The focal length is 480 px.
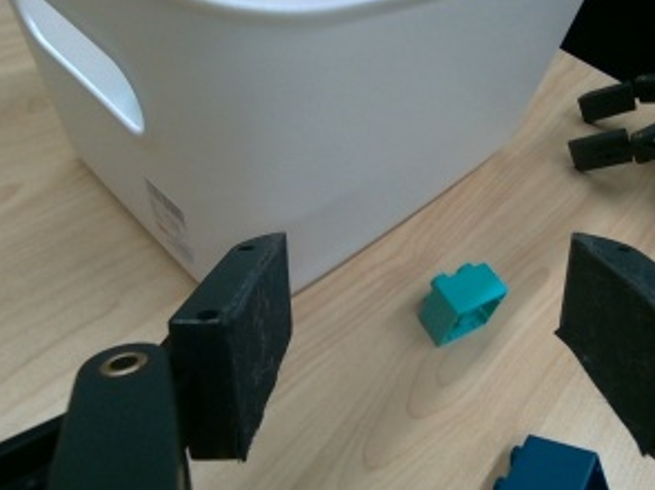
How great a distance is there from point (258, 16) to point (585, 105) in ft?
1.140

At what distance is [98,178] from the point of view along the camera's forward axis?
10.88 inches

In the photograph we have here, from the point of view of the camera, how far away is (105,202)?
26.6 centimetres

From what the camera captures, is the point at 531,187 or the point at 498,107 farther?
the point at 531,187

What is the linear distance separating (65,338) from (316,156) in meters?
0.138

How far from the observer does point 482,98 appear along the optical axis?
229mm

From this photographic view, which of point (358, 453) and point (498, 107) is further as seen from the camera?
point (498, 107)

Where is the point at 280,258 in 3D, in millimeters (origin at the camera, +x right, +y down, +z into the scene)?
(-9, 3, 99)

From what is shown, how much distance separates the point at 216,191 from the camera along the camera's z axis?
16.4cm

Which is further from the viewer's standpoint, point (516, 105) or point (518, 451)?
point (516, 105)

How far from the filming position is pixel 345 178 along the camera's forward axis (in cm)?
18.6

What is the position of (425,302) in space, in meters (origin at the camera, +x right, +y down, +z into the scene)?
(0.048, 0.028, 0.230)

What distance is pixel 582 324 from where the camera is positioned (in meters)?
0.088

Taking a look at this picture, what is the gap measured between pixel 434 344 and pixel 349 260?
0.063 m

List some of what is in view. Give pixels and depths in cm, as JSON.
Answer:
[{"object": "dark blue brick", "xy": [553, 477], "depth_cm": 17.4}, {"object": "teal brick", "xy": [460, 302], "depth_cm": 21.1}, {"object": "white bin", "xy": [331, 109], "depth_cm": 14.8}]

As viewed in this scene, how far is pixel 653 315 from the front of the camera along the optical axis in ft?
0.221

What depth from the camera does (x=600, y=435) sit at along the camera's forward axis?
0.210 meters

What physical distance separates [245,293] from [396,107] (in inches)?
4.59
